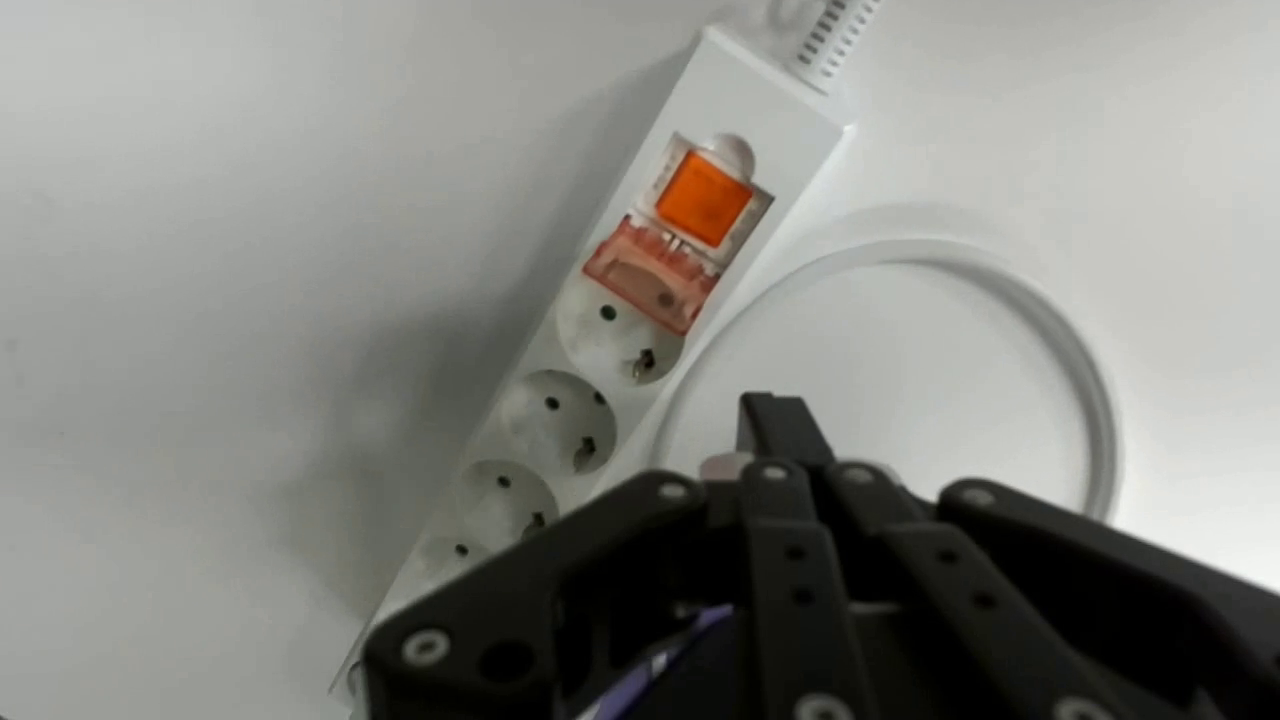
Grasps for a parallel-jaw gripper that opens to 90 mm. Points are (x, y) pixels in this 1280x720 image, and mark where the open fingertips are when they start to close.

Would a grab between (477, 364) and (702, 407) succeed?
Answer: Yes

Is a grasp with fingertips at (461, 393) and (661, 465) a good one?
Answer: Yes

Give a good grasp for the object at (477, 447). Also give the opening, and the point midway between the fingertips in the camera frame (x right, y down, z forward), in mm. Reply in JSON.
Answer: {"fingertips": [[503, 337], [660, 438]], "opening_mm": 71, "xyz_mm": [-23, 9, 278]}

